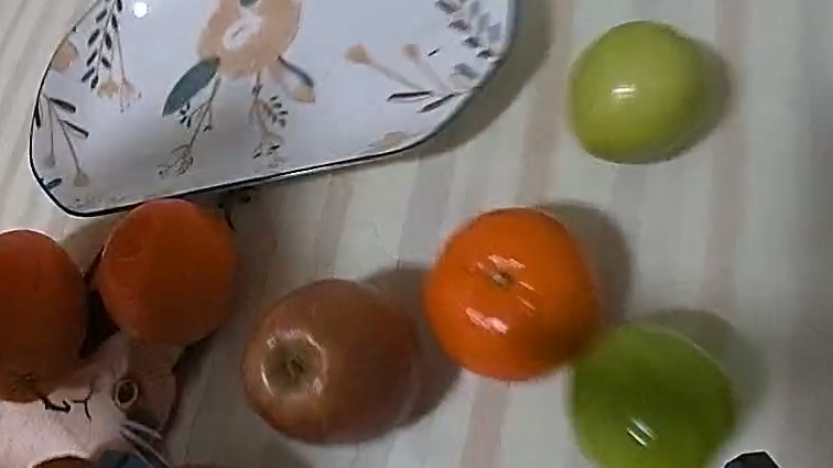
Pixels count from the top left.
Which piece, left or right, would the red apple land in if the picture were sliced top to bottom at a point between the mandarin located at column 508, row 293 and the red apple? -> Left
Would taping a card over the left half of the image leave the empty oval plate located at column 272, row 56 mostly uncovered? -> No
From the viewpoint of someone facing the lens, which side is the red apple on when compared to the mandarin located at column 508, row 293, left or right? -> Right
